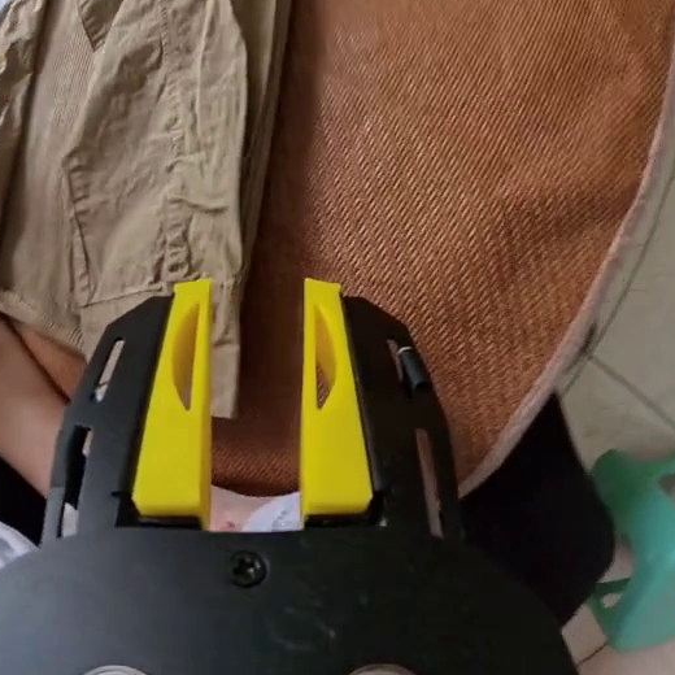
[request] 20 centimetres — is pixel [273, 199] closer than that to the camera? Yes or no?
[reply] No
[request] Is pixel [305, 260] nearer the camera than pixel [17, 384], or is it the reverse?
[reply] Pixel [305, 260]
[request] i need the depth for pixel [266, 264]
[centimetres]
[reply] Approx. 32.1 centimetres
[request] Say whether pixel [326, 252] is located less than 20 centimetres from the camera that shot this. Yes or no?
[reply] No
